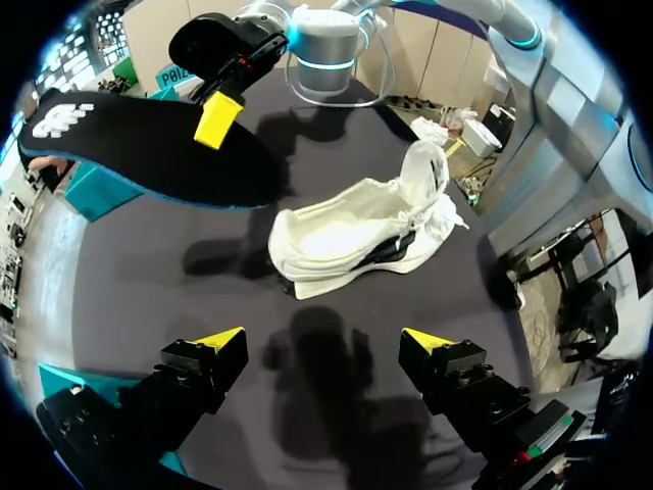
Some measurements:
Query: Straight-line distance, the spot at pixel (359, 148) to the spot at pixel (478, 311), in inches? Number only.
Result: 15.4
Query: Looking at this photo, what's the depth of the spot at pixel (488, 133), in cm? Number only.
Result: 150.9
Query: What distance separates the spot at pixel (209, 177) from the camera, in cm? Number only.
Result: 12.0
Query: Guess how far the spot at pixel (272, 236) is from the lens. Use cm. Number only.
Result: 20.8
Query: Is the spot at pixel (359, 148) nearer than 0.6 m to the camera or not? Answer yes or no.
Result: Yes.
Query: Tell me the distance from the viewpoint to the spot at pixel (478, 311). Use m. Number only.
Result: 0.275
